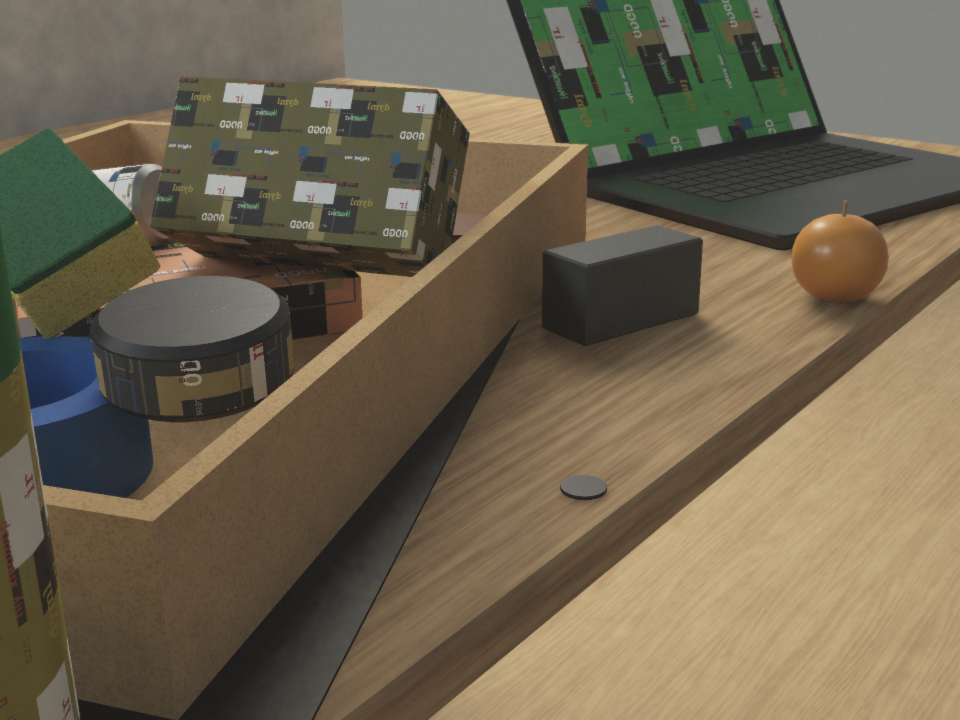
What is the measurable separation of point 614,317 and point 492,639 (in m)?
0.305

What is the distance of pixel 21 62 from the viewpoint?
134.2cm

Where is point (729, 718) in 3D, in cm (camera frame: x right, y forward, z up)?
(38.0, 183.1, -54.6)

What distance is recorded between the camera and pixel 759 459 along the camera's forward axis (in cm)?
265.2

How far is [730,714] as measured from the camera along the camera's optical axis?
1.839 meters

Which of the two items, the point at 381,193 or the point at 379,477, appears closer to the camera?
the point at 379,477

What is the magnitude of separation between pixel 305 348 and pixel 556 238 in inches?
8.50

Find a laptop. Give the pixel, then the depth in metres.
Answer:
[712,119], 1.184 metres

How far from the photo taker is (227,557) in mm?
421

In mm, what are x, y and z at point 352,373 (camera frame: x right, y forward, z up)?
(-54, 512, -6)

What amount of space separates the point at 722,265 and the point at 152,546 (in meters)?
0.585

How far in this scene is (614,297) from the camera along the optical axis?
28.50 inches

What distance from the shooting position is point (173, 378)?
489mm

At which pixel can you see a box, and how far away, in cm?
(312, 174), 68.1 cm

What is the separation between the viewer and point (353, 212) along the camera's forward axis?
670 millimetres

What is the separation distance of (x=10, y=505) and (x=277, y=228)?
409mm

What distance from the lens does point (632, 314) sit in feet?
2.420

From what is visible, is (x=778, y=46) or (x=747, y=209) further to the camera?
(x=778, y=46)

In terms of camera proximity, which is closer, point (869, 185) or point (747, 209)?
point (747, 209)
